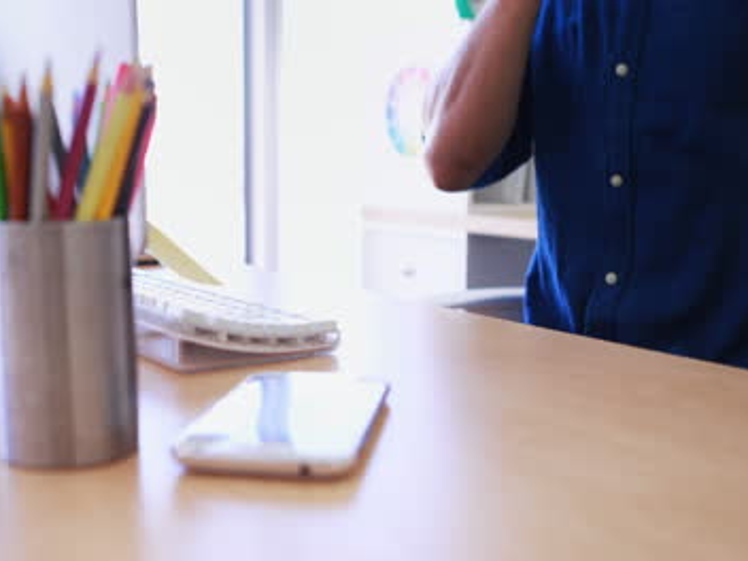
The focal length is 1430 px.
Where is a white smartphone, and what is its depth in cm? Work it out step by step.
Location: (285, 426)
Edges: (173, 449), (381, 406)
Size in the image = √((381 − 173)² + (449 − 406)²) = 212 px
Real size ≈ 8.8 cm
Distance = focal length × real size / size in the image = 1430 × 8.8 / 212 = 59.4 cm
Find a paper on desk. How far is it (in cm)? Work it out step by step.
Location: (175, 258)
Edges: (147, 234), (219, 283)
Size in the image = √((219 − 147)² + (283 − 234)²) = 87 px
Real size ≈ 5.8 cm
Distance = focal length × real size / size in the image = 1430 × 5.8 / 87 = 95.3 cm
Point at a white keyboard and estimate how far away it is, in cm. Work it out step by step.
Location: (224, 317)
Edges: (134, 296), (336, 343)
Size in the image = √((336 − 134)² + (343 − 296)²) = 207 px
Real size ≈ 11.1 cm
Distance = focal length × real size / size in the image = 1430 × 11.1 / 207 = 76.7 cm
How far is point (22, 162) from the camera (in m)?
0.536
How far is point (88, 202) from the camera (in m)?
0.559
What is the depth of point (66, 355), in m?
0.561
